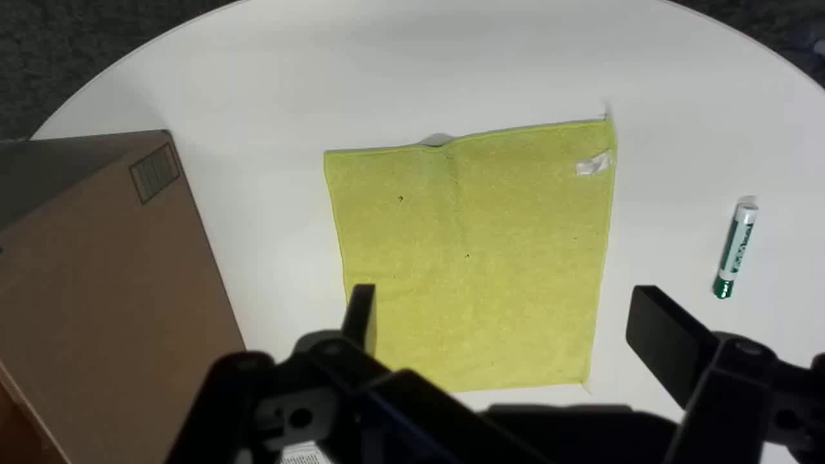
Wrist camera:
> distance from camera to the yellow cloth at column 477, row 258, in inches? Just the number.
22.0
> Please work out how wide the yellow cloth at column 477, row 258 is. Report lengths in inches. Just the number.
12.3
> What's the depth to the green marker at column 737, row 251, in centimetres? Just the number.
53.9
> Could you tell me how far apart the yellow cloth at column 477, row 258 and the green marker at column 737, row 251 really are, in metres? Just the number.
0.293
